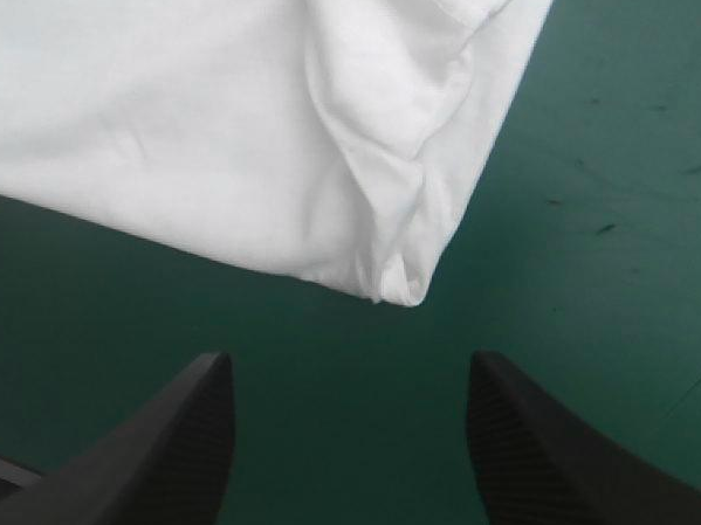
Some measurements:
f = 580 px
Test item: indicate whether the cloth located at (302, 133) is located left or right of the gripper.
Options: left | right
left
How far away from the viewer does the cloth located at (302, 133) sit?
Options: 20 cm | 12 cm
20 cm
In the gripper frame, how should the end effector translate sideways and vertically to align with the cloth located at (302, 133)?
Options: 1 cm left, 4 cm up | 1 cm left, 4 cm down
1 cm left, 4 cm up
